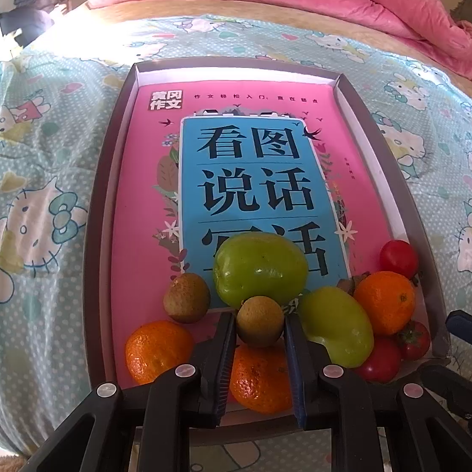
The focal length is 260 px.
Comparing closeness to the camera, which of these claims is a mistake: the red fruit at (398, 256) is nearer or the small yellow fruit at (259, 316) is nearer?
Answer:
the red fruit is nearer
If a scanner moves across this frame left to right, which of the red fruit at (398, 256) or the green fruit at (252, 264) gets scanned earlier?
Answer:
the green fruit
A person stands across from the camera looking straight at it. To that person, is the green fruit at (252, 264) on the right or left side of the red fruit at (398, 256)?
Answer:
right
